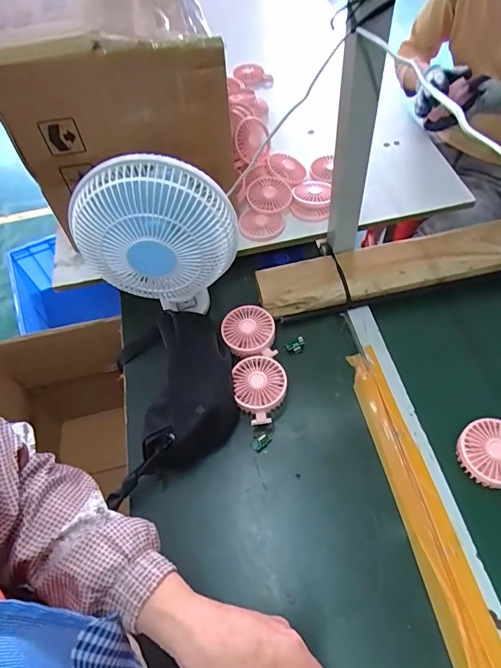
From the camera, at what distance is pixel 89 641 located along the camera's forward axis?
0.269 m

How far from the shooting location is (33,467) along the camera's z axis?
13.38 inches

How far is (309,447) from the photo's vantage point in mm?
650

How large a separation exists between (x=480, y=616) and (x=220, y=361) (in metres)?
0.463

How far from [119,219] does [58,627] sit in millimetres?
404

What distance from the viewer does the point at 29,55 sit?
1.801 ft

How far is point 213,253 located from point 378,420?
0.352 m

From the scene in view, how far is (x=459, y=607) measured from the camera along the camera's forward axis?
51.5cm

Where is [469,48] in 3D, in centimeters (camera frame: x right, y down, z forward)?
(54.9, -71.6, 107.7)

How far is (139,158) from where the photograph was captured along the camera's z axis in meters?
0.500

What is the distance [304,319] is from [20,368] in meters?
0.630

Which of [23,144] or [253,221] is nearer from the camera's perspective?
[23,144]

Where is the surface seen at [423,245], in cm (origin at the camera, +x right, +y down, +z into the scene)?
(31.4, -16.0, 77.8)

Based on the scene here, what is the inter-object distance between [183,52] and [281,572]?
0.693 metres

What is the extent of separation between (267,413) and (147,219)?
1.090 feet

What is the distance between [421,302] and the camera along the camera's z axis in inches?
31.19

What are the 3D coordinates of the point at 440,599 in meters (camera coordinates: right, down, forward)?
(0.231, 0.323, 0.523)

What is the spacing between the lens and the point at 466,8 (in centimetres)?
102.5

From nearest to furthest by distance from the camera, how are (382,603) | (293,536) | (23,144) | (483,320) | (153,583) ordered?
1. (153,583)
2. (382,603)
3. (293,536)
4. (23,144)
5. (483,320)

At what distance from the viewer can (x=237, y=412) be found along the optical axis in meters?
0.675

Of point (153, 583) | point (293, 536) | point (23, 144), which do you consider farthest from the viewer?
point (23, 144)

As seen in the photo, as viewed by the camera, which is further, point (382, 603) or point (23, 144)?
point (23, 144)

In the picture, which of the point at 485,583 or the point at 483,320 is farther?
the point at 483,320
